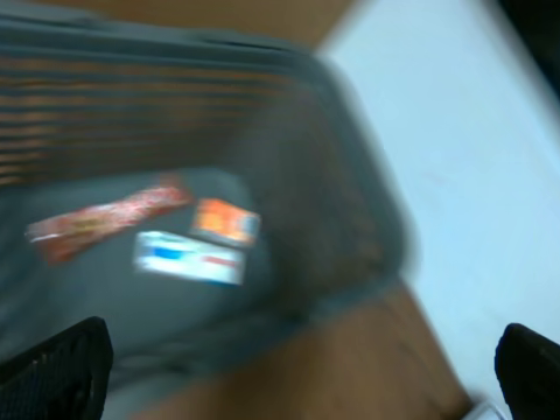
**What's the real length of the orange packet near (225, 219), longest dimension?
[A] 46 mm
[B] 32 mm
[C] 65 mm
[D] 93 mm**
[D] 93 mm

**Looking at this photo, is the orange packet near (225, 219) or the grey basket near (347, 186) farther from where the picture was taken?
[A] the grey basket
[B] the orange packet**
[B] the orange packet

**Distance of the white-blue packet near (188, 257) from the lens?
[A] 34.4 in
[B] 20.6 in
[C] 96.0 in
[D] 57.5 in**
[B] 20.6 in

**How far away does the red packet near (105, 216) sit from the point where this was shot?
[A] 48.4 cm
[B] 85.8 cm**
[A] 48.4 cm

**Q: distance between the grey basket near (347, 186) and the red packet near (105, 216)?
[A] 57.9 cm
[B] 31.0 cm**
[B] 31.0 cm

